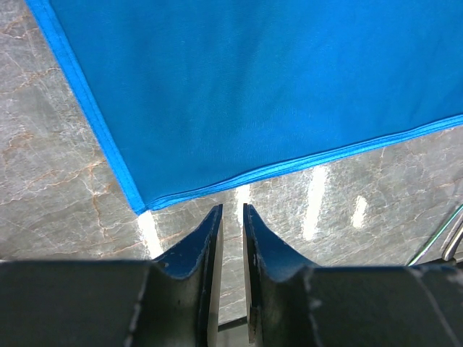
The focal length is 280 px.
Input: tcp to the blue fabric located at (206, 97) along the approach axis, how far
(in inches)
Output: About 2.8 inches, forward only.
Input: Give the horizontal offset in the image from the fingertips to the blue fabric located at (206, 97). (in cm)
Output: It's 1.7 centimetres left.
